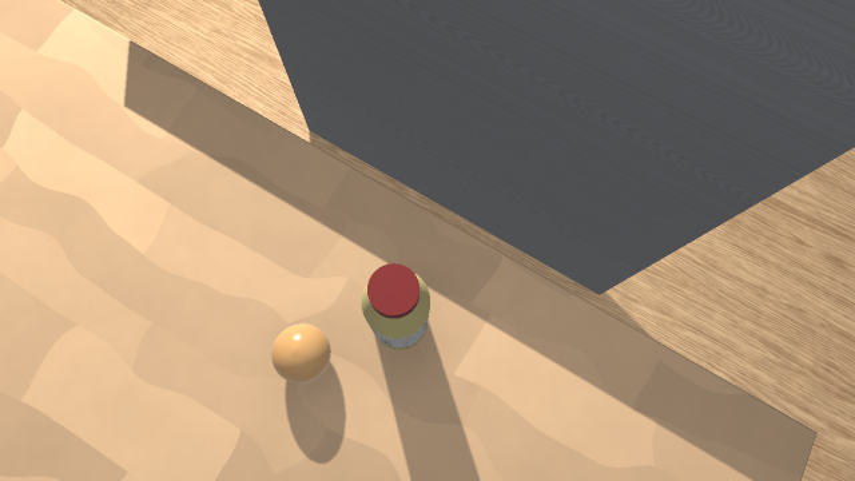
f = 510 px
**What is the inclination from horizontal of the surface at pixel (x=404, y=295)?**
0°

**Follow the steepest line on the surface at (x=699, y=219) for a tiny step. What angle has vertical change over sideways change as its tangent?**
90°

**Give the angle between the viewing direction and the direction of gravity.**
18°

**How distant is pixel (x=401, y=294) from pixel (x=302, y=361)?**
4.4 in

